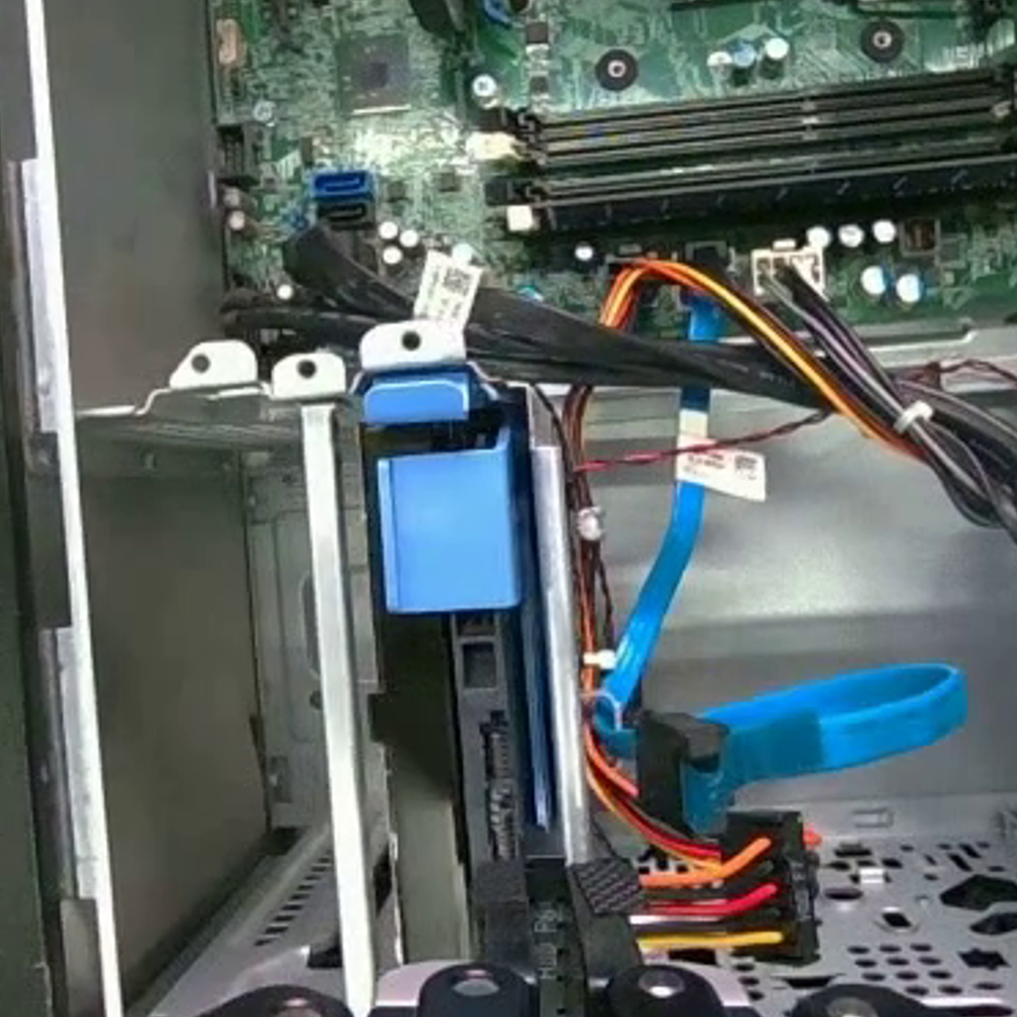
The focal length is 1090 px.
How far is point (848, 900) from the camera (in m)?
0.27
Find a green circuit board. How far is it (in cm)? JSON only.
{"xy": [330, 78], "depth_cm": 32.5}
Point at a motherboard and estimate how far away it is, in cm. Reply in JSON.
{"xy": [549, 50], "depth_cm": 31.8}
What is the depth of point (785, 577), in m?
0.33
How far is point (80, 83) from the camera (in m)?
0.23
